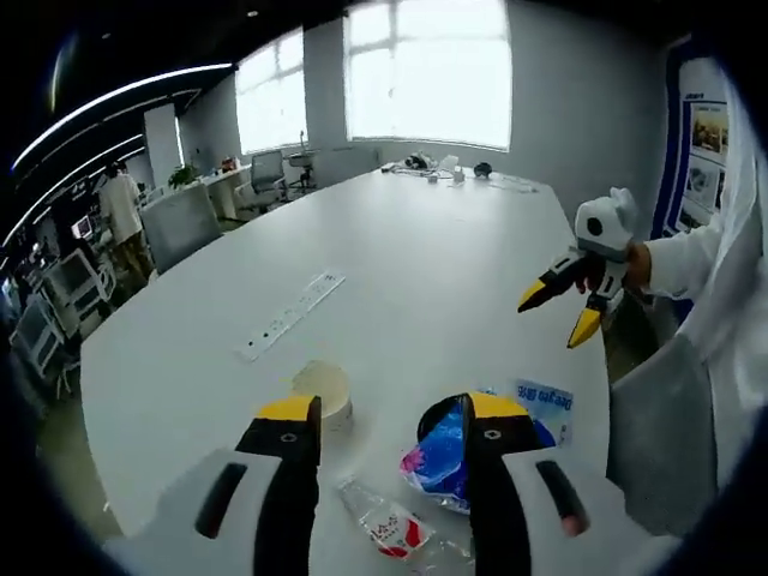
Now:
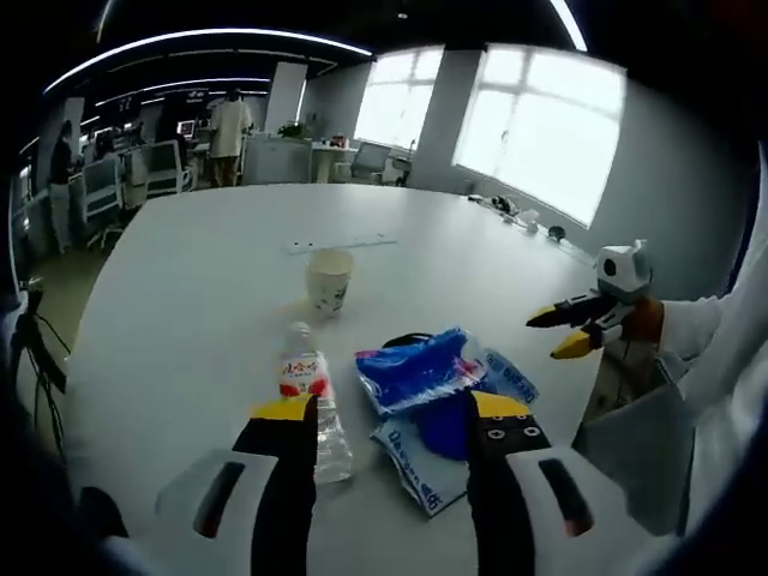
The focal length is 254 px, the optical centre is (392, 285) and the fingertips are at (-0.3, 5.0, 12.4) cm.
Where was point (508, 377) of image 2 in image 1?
[544, 399]
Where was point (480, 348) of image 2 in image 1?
[504, 379]
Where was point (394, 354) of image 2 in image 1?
[435, 447]
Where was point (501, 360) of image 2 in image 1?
[533, 387]
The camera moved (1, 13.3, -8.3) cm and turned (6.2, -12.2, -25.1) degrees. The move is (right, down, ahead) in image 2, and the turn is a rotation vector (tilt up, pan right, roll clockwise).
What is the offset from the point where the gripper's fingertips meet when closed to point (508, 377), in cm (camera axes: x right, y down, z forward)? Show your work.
Match in image 1: (544, 399)
Lens distortion: too large to triangulate
Depth: about 28.5 cm
Right of the camera: about 14.9 cm
Down from the camera: about 11.8 cm
Offset = (right, down, depth) - fingertips = (14.9, 11.8, 28.5) - (-0.3, 5.0, 12.4) = (15.2, 6.8, 16.1) cm
Between the fingers? no
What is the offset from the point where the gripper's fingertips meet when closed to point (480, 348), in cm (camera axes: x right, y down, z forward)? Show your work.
Match in image 1: (504, 379)
Lens distortion: too large to triangulate
Depth: about 28.5 cm
Right of the camera: about 10.6 cm
Down from the camera: about 7.6 cm
Offset = (right, down, depth) - fingertips = (10.6, 7.6, 28.5) - (-0.3, 5.0, 12.4) = (10.9, 2.6, 16.1) cm
Between the fingers? no
